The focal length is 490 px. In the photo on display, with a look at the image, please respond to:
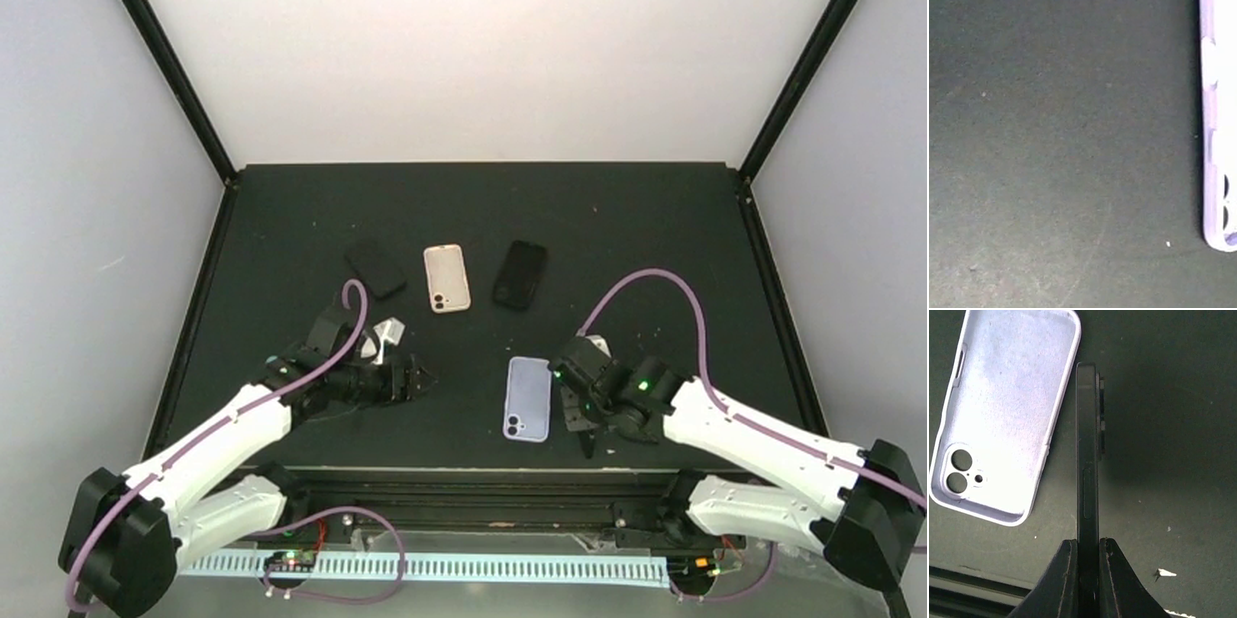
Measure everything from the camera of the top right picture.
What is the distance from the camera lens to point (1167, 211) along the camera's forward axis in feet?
0.777

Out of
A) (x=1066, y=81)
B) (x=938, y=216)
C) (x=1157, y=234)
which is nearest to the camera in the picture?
(x=938, y=216)

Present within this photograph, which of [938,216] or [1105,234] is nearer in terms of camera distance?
[938,216]

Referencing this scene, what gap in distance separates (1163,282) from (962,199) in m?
0.113

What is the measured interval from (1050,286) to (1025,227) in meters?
0.028

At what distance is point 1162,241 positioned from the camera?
23.6 cm

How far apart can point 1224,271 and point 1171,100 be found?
104mm

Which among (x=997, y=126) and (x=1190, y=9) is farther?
(x=1190, y=9)

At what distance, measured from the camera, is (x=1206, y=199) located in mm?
248

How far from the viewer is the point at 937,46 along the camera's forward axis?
0.169m

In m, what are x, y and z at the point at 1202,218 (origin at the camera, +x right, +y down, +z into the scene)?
(0.063, 0.034, 0.252)

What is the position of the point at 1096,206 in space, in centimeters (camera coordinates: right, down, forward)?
(0.6, 2.2, 21.1)

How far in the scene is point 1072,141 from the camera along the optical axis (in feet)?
0.662

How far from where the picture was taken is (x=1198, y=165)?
0.815ft

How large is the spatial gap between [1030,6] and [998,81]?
3.1 cm

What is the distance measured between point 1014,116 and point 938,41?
0.036 meters

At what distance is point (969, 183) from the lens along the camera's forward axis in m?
0.177

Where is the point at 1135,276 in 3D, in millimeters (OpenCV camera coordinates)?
(24, 57, 226)

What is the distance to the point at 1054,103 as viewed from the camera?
0.643ft

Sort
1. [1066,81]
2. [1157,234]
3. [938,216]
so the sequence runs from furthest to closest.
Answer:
1. [1157,234]
2. [1066,81]
3. [938,216]

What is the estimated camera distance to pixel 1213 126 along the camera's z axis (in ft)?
0.800

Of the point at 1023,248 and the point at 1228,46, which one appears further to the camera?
the point at 1228,46

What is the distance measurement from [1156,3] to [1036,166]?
9.5 centimetres
